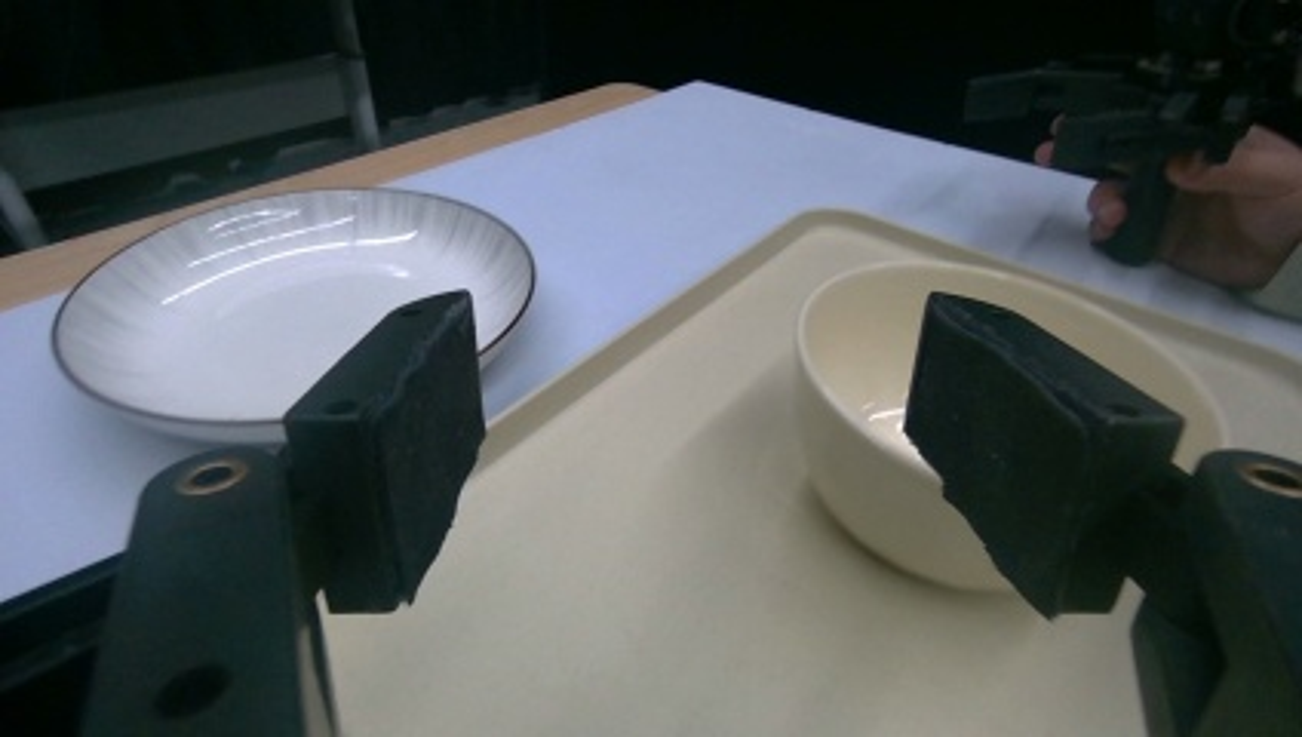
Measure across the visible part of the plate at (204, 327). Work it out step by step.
Physical size ~ 17.7 cm
Opposite edges: (81, 387), (506, 226)
Size in pixels = sqrt((506 - 81)**2 + (387 - 226)**2) = 454 px
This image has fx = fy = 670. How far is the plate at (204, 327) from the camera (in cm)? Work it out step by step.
Distance = focal length * physical size / size in pixels = 670 * 17.7 / 454 = 26.1 cm
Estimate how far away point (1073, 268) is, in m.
0.402
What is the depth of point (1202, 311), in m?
0.366
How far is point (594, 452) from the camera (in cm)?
25.1
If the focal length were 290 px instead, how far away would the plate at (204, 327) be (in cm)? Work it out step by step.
Distance = focal length * physical size / size in pixels = 290 * 17.7 / 454 = 11.3 cm
